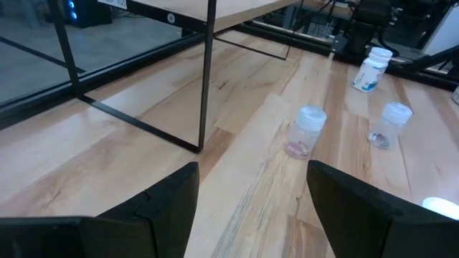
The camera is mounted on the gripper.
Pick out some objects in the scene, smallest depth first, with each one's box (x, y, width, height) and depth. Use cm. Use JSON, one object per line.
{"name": "white round lid", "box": [422, 197, 37, 23], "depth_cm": 15.5}
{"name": "wooden shelf black frame", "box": [47, 0, 239, 153], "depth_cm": 19.5}
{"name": "white round lid", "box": [296, 105, 31, 26], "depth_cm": 26.7}
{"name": "clear plastic bottle", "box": [285, 105, 41, 54], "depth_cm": 27.2}
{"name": "white round lid", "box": [382, 102, 31, 24], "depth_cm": 31.2}
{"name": "clear plastic bottle", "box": [368, 102, 44, 47], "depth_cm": 31.9}

